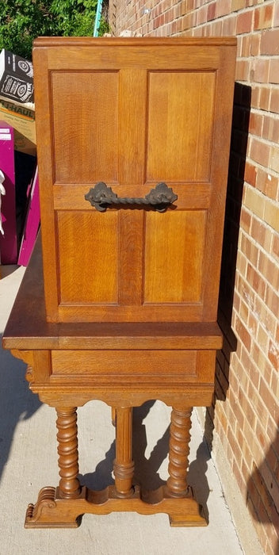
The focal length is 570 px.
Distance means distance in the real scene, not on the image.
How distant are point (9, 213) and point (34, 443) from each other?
9.62 feet

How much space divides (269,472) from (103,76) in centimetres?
144

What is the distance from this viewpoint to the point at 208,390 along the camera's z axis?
2.15 m

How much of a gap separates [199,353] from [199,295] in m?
0.22

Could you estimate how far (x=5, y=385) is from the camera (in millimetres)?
3547

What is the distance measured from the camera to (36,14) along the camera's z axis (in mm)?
10586

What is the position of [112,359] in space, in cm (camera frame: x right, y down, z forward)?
(-10, 31, 210)

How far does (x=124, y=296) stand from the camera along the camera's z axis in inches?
80.1

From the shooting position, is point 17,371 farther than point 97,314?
Yes

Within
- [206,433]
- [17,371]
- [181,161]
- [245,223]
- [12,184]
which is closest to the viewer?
[181,161]

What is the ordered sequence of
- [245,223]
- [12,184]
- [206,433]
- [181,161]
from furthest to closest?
1. [12,184]
2. [206,433]
3. [245,223]
4. [181,161]

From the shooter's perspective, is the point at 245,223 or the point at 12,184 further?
the point at 12,184

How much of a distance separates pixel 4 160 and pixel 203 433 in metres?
3.30

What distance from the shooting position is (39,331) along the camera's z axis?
2.04m

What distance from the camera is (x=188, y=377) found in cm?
213

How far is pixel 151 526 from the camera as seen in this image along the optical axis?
2.45m

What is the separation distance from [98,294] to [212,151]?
638 mm

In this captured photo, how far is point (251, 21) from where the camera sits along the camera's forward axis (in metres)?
1.95

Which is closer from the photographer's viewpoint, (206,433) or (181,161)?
(181,161)

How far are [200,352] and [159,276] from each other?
0.33 m

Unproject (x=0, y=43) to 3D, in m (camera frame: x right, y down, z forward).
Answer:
(-2.48, -4.18, 10.09)

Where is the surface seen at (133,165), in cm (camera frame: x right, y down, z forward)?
(-2, -37, 185)

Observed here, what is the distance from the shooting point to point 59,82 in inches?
69.0
